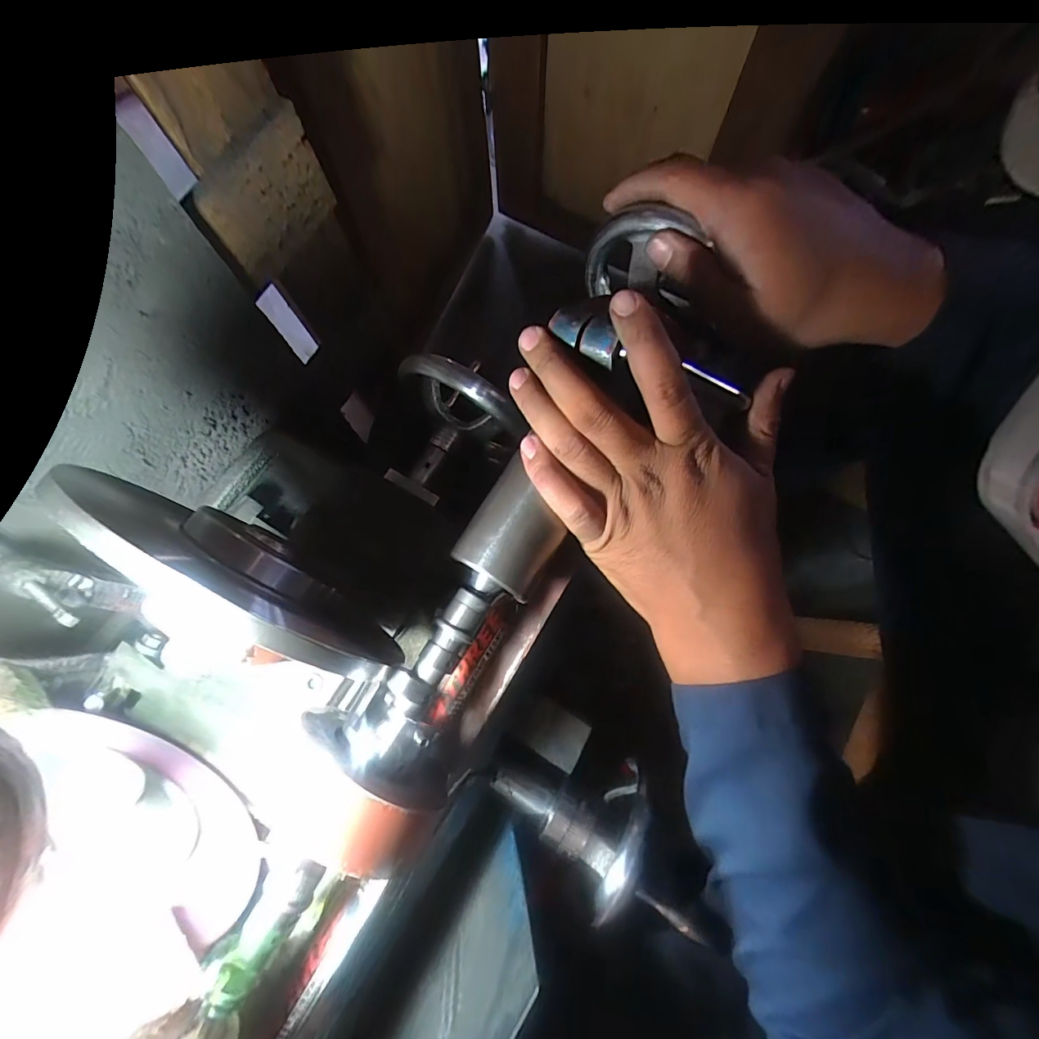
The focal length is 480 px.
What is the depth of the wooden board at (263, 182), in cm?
43.9
